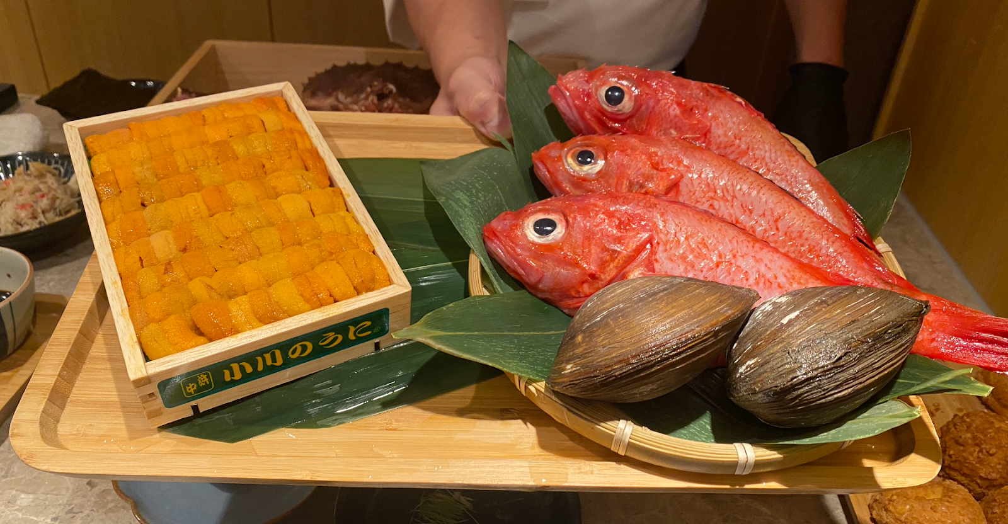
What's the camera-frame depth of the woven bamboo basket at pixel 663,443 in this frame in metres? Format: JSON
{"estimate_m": 0.33}
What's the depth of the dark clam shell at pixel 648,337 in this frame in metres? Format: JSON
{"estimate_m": 0.33}
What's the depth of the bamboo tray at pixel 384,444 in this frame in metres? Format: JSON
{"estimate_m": 0.37}
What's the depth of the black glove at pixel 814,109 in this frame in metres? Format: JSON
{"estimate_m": 0.63}
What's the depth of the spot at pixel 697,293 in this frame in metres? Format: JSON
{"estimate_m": 0.34}
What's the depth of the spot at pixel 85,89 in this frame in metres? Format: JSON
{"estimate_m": 0.79}
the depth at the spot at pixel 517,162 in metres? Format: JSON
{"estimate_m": 0.49}
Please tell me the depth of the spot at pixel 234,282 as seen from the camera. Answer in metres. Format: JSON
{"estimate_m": 0.38}
